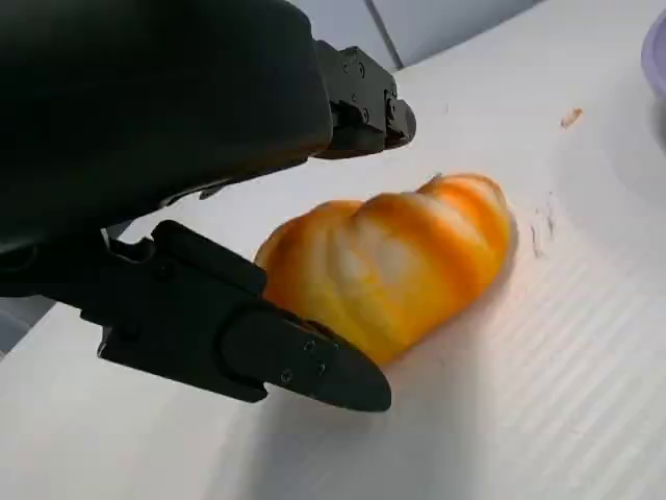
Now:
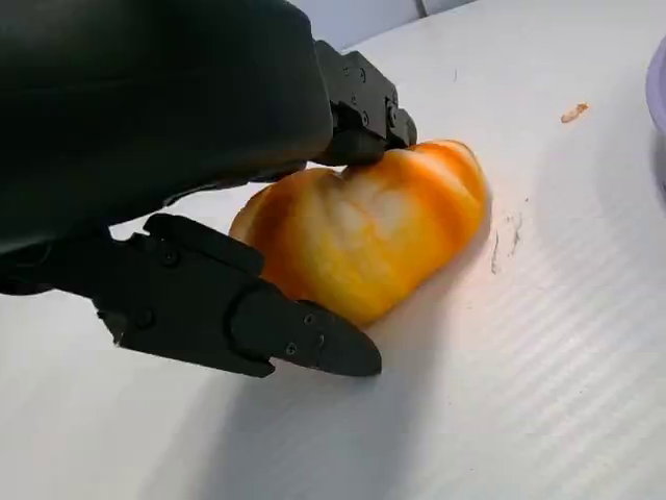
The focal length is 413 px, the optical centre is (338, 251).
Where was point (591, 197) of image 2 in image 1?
[614, 177]
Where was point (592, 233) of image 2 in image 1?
[627, 206]
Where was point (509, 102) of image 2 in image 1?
[507, 117]
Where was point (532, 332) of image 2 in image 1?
[597, 300]
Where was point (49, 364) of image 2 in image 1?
[77, 431]
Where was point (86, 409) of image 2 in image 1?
[130, 467]
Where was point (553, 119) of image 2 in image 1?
[554, 123]
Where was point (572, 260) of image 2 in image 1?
[615, 232]
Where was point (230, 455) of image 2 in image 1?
[307, 479]
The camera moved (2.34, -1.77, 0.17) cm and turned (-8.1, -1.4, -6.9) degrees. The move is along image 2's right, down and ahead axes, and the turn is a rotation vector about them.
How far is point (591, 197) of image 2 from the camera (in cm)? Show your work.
Match in image 1: (614, 177)
Lens distortion: small
With the camera's turn undone = (614, 177) rotated by (8.1, 1.4, 6.9) degrees = (649, 150)
Parallax in x = 649 - 591 = 58 px
Pixels from centre = 649 - 338 = 311 px
Depth = (focal length * move right - pixels from centre * move ahead) / parallax = (413 * 2.34 - 311 * 0.17) / 58 = (966.42 - 52.87) / 58 = 913.55 / 58 = 15.8 cm
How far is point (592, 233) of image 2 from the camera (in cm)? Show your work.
Match in image 1: (627, 206)
Lens distortion: small
With the camera's turn undone = (627, 206) rotated by (8.1, 1.4, 6.9) degrees = (655, 182)
Parallax in x = 655 - 592 = 63 px
Pixels from centre = 655 - 338 = 317 px
Depth = (focal length * move right - pixels from centre * move ahead) / parallax = (413 * 2.34 - 317 * 0.17) / 63 = (966.42 - 53.89) / 63 = 912.53 / 63 = 14.5 cm
